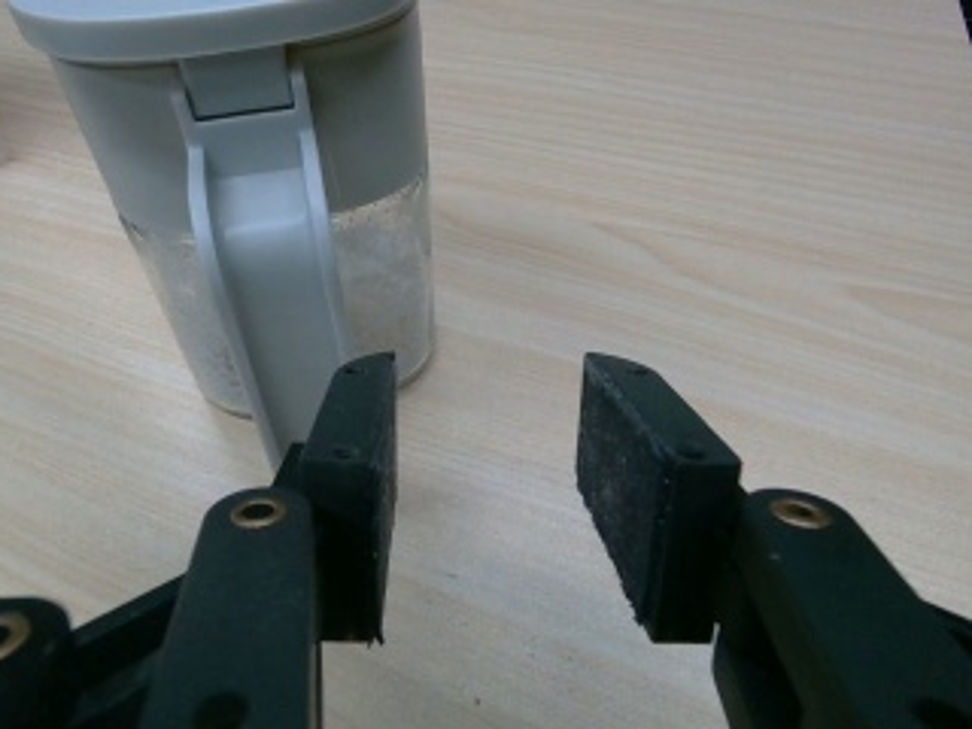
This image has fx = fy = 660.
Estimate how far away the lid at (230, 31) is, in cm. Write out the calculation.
Actual span ≈ 5.1 cm
Edges: (22, 31), (353, 31)
Apparent span = 353 − 22 = 331 px
Distance from the camera = focal length × actual span / apparent span = 660 × 5.1 / 331 = 10.2 cm
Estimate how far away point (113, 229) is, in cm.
25.2
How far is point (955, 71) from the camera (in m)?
0.316
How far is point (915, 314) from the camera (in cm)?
21.0
